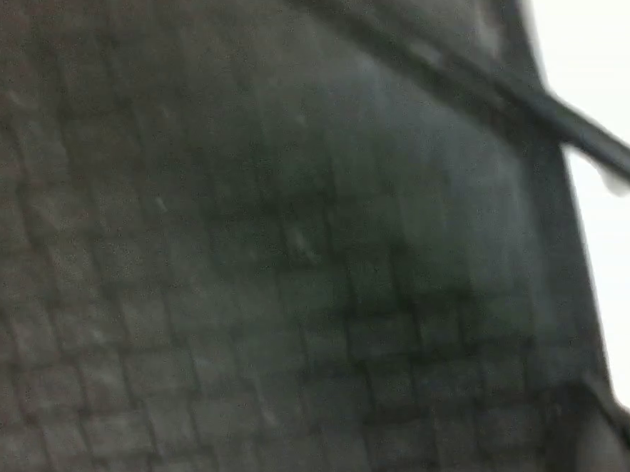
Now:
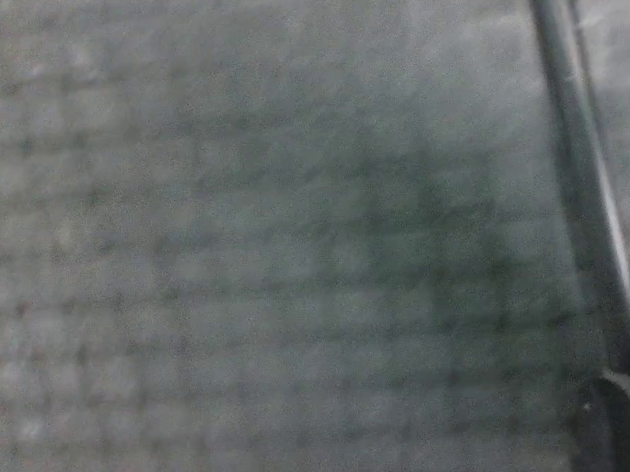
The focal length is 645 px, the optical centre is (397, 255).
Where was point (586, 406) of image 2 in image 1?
on the gripper
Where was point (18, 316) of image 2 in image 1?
out of view
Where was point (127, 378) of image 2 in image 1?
out of view
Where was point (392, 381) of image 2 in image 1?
out of view
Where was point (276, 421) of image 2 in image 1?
out of view
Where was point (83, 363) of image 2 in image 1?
out of view
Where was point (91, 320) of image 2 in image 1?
out of view
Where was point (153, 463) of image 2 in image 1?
out of view
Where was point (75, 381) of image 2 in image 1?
out of view
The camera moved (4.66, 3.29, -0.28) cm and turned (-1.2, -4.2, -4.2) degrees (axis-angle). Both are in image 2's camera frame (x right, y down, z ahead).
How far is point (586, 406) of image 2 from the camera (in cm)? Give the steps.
Match in image 1: it moves with the camera, so can't triangulate
Estimated depth: about 11.3 cm
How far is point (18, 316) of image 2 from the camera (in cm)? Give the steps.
Match in image 1: out of view, so can't triangulate
Estimated depth: about 13.6 cm
